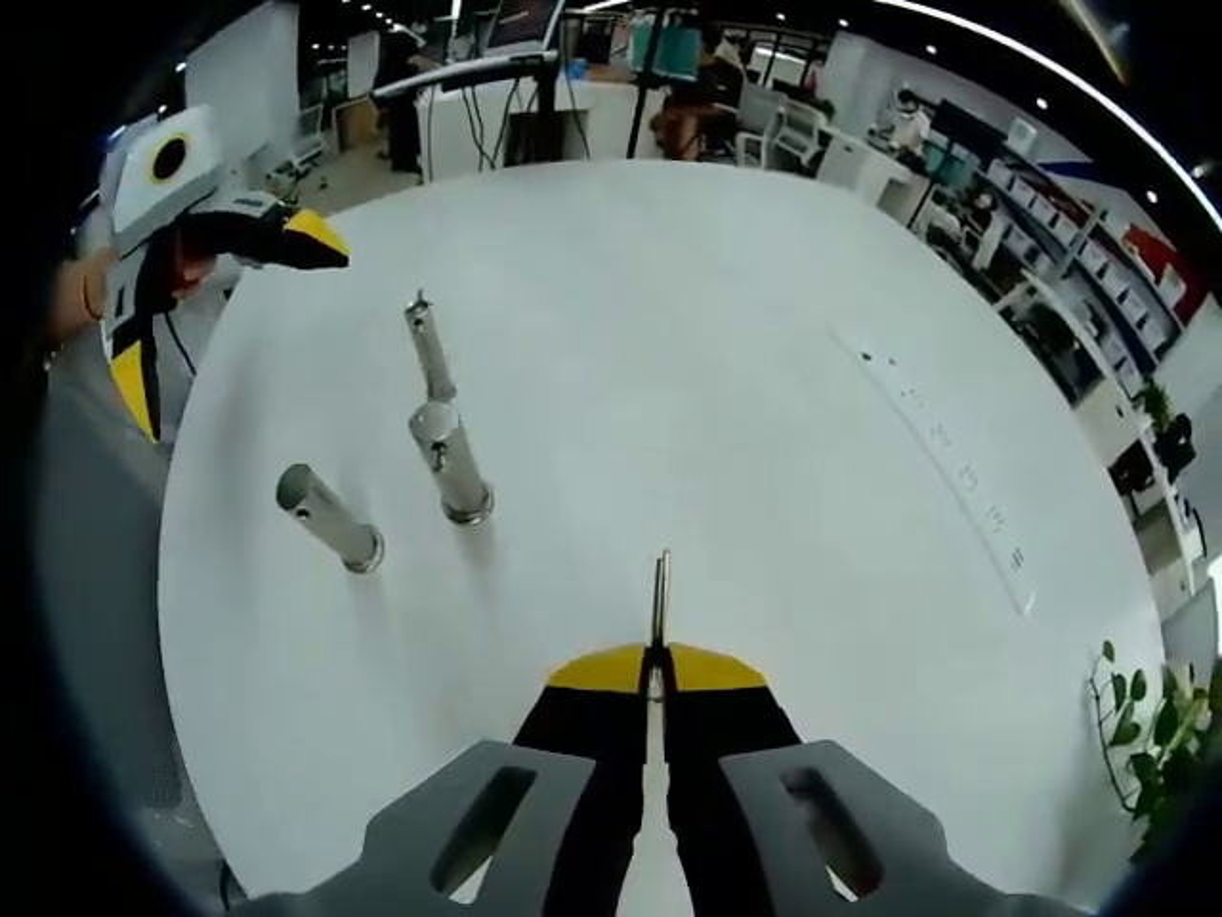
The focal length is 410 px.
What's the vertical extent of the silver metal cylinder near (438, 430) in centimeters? 6.5
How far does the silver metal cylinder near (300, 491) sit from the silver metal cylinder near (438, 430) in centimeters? 5.9
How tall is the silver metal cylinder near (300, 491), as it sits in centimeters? 6.5
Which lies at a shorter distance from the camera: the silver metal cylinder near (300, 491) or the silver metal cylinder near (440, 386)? silver metal cylinder near (300, 491)
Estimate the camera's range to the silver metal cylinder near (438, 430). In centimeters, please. 12.9
